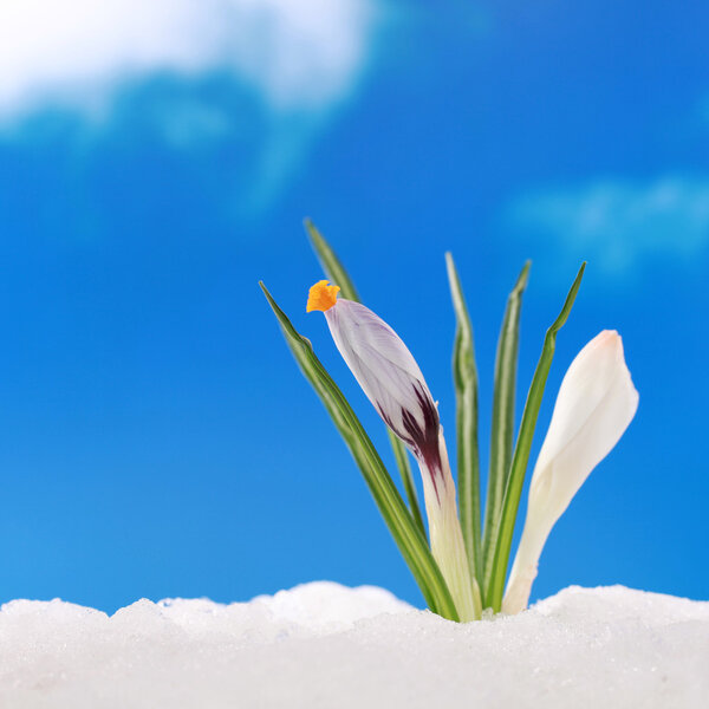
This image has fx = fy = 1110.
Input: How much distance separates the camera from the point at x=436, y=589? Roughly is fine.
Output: The depth is 0.29 meters.
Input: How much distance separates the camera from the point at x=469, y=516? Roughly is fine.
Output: The depth is 0.32 meters.
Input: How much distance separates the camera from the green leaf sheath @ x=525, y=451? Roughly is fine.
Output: The depth is 0.29 meters.
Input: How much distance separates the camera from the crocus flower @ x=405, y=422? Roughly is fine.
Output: The depth is 0.28 meters.
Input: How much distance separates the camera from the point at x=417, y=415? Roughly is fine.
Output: The depth is 0.28 meters.
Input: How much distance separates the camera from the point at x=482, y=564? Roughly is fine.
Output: The depth is 0.31 meters.
